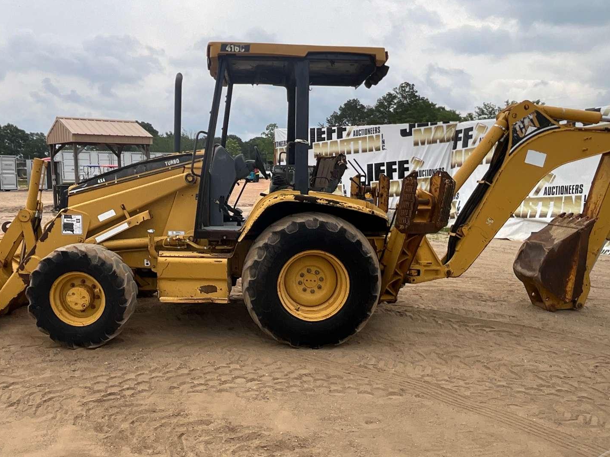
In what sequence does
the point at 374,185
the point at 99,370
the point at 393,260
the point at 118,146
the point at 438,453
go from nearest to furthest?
1. the point at 438,453
2. the point at 99,370
3. the point at 393,260
4. the point at 374,185
5. the point at 118,146

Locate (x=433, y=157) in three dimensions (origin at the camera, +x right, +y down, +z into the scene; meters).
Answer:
(3.35, -1.86, 14.43)

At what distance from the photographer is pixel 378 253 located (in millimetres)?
5149

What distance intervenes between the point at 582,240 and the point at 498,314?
1127 mm

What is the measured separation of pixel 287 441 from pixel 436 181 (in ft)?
9.25

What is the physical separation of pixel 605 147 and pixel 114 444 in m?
5.23

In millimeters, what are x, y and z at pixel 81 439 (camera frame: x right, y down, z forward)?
(-1308, 1234, 3017)

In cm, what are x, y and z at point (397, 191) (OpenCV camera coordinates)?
(248, -97, 1467)

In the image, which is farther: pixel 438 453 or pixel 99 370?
pixel 99 370

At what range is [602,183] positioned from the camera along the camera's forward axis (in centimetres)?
578

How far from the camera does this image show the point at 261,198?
202 inches

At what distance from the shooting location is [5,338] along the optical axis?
15.0ft

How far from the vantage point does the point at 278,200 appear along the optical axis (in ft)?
15.0

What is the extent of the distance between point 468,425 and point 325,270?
1780 millimetres

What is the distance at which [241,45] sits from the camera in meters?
4.57

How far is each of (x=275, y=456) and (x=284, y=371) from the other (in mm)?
1196

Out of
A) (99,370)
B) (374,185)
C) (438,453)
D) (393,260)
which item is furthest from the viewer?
(374,185)

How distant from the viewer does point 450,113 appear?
37.9m

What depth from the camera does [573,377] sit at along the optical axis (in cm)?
419

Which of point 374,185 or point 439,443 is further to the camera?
point 374,185

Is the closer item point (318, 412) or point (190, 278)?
point (318, 412)

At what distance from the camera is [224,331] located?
16.6 feet

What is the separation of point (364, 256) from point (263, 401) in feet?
5.02
